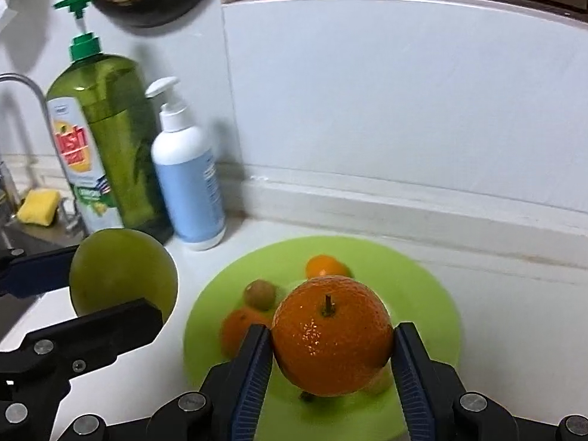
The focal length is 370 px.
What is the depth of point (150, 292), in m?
0.130
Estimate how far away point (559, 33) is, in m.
0.237
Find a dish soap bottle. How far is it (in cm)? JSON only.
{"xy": [102, 117], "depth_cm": 28.5}
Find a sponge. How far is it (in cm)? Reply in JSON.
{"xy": [39, 209], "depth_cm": 46.3}
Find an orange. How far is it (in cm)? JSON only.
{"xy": [331, 324], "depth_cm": 10.6}
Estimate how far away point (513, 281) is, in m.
0.337
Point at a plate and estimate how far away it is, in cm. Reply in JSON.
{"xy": [357, 422], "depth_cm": 22.2}
